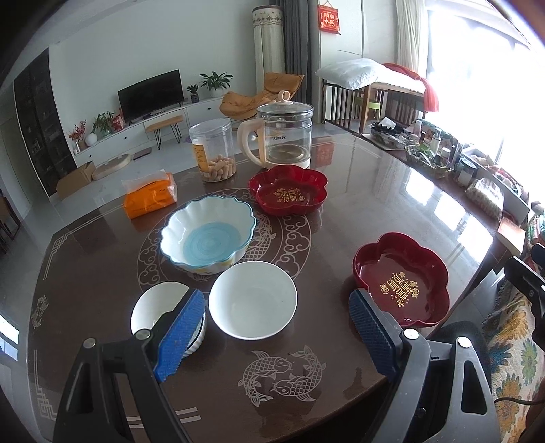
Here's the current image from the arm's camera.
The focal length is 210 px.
1. Who's closer to the camera, the small ribbed white bowl @ <153, 307> or the cluttered side table @ <442, 153>?
the small ribbed white bowl
2. Who's closer to the camera, the surface at <186, 302> or the orange tissue pack @ <150, 194>?
the surface at <186, 302>
3. Who's closer to the camera, the plain white bowl @ <252, 300> or the blue-and-white scalloped bowl @ <207, 235>?
the plain white bowl
4. Who's closer to the camera, the surface at <394, 101> or the surface at <254, 301>?
the surface at <254, 301>
5. Who's closer to the camera, the surface at <202, 153> or the surface at <398, 100>?
the surface at <202, 153>
6. Who's closer to the camera, the surface at <216, 153> or the surface at <185, 254>?
the surface at <185, 254>
7. what is distance between the cluttered side table @ <442, 153> and the surface at <254, 301>
Report lengths in millimeters. Write numbers in words.
one thousand eighty-seven millimetres
